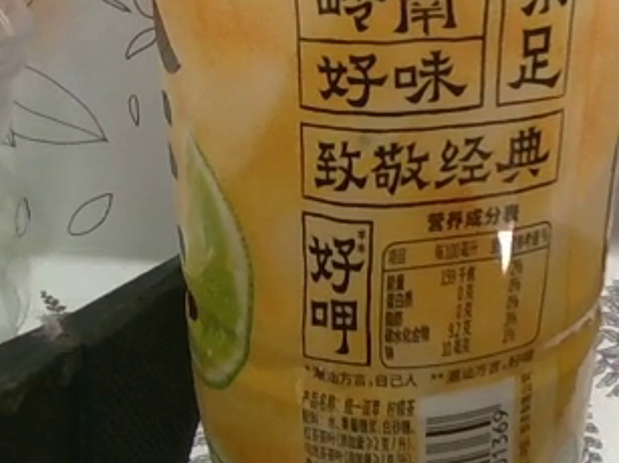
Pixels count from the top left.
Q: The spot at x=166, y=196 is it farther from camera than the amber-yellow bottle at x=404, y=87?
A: Yes
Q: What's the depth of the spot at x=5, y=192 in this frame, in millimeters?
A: Approx. 162mm
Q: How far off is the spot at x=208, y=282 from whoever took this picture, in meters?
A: Approx. 0.101m
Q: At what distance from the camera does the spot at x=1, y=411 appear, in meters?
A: Approx. 0.087m
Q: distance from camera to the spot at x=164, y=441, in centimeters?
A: Approx. 13.0cm
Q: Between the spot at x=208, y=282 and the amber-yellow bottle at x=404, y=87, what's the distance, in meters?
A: Approx. 0.038m
